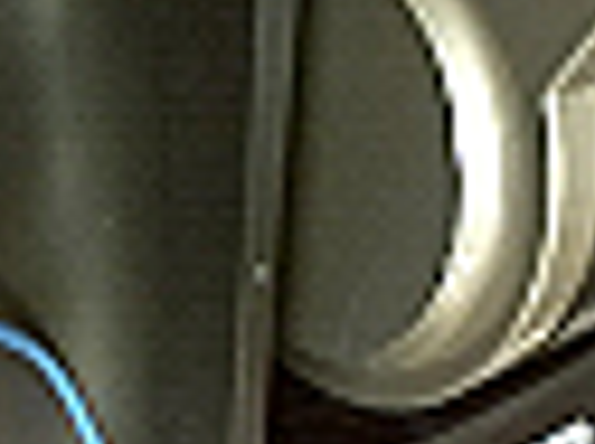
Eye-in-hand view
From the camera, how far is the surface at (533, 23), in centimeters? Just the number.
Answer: 15
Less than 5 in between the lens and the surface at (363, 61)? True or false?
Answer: False.
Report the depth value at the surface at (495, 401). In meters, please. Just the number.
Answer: 0.29
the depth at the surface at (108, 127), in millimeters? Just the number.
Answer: 193
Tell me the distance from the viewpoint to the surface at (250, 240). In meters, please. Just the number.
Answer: 0.19
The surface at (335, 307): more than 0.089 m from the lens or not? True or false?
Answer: True.
